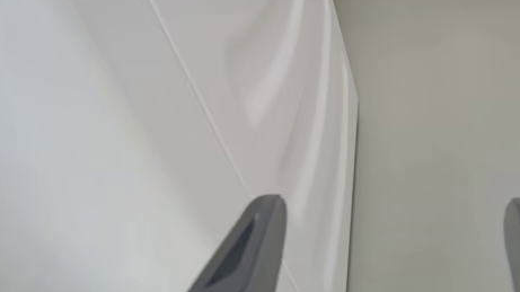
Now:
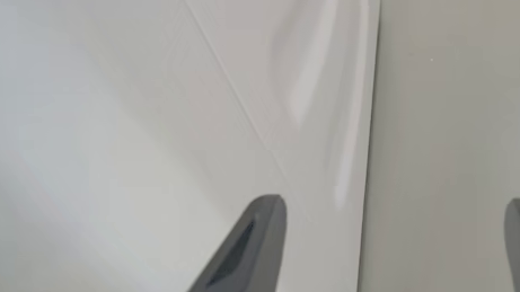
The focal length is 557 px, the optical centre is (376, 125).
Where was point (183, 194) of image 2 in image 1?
hidden
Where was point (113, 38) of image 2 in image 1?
[188, 183]
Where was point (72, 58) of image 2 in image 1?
[165, 198]
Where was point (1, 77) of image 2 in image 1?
[113, 209]
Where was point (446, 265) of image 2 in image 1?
out of view
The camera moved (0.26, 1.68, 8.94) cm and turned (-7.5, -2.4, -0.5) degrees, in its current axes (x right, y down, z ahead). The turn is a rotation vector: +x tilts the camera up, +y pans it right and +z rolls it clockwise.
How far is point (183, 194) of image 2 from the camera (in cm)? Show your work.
Match in image 1: hidden, so can't triangulate
Estimated depth ≈ 19.6 cm
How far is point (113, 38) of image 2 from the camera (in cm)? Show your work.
Match in image 1: (188, 183)
Lens distortion: small
With the camera's turn undone = (188, 183) rotated by (7.5, 2.4, 0.5) degrees = (214, 108)
Parallax in x = 214 − 113 = 101 px
Pixels from centre = 214 − 376 = -162 px
Depth = (focal length × move right − pixels from centre × move ahead) ÷ parallax = (557 × 0.26 − (-162) × 8.94) ÷ 101 = (144.82 − (-1448.28)) ÷ 101 = 1593.1 ÷ 101 = 15.8 cm
